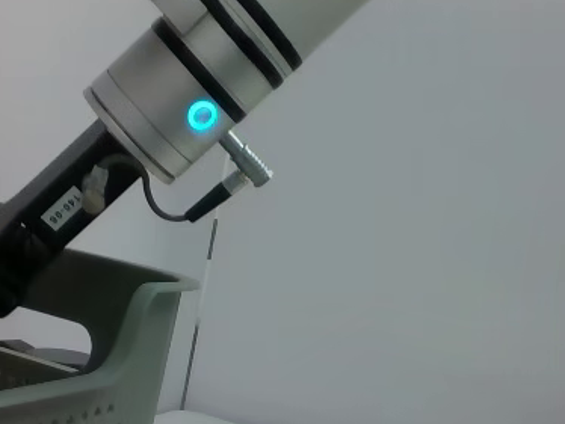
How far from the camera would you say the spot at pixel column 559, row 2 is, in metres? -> Somewhere near 0.881 m.
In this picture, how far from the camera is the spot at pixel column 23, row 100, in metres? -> Maybe 0.676 m.
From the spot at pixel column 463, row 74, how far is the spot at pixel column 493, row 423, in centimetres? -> Roughly 33.7 cm in a straight line.
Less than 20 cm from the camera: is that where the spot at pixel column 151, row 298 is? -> No
